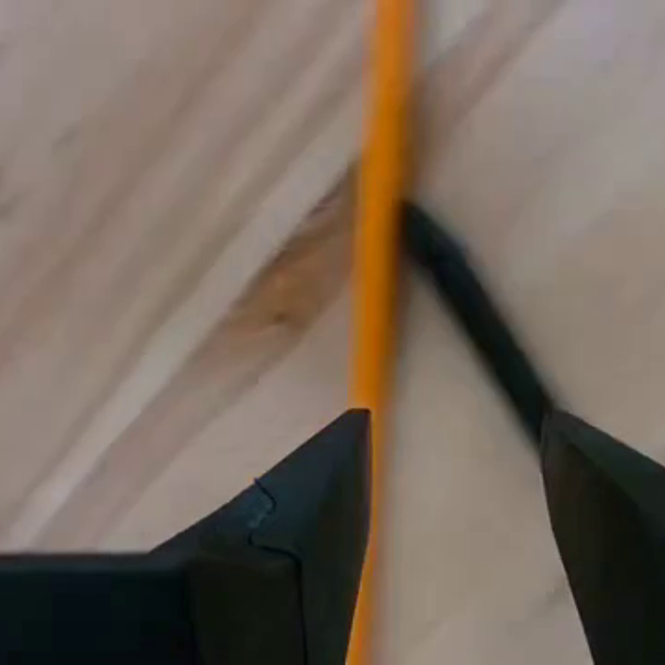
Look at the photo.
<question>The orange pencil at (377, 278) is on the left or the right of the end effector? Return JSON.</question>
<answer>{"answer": "left"}</answer>
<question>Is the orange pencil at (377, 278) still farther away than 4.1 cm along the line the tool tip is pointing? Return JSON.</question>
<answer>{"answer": false}</answer>
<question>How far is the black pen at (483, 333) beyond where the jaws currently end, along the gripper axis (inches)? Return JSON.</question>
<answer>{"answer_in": 1.0}</answer>
